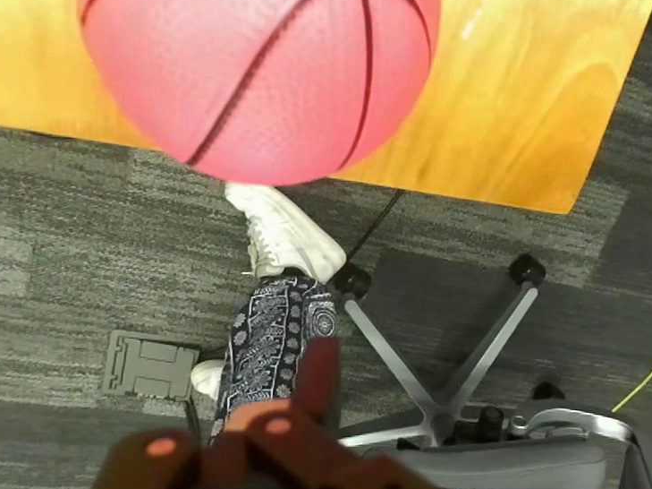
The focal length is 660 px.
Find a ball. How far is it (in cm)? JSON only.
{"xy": [261, 40], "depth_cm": 18.2}
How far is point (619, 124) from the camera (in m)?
1.42
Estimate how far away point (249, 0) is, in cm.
17.7
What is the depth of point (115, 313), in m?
1.36
